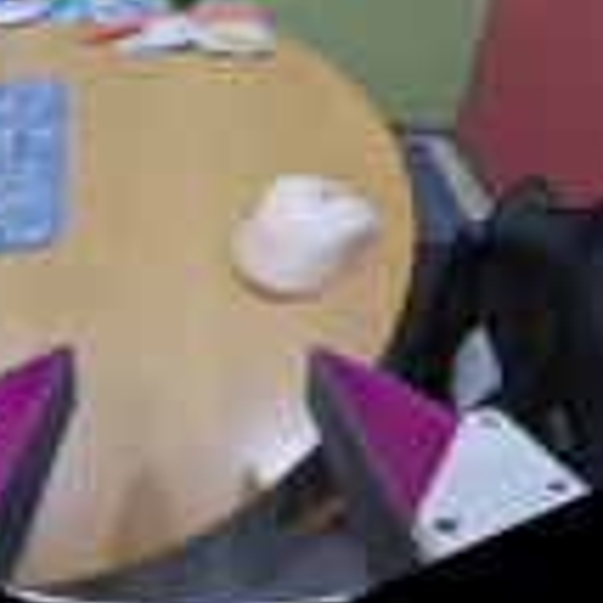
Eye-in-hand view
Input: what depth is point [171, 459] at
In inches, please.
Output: 9.7 inches
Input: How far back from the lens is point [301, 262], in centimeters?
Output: 31.4 centimeters
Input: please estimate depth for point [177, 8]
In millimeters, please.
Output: 583 millimeters
